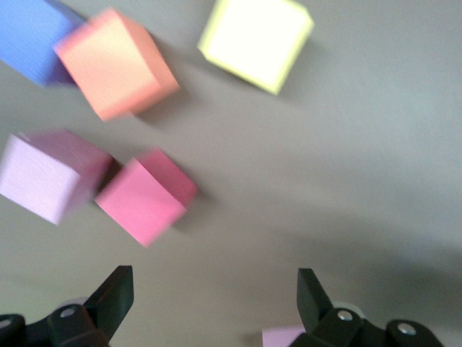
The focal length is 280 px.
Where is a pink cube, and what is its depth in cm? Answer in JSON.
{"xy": [151, 193], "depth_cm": 25.1}
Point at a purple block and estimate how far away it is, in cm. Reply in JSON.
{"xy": [52, 170], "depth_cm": 24.6}
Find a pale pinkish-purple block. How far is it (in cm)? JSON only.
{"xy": [276, 336], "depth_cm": 35.7}
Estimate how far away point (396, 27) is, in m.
0.253
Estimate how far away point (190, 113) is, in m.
0.286
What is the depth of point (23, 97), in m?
0.291
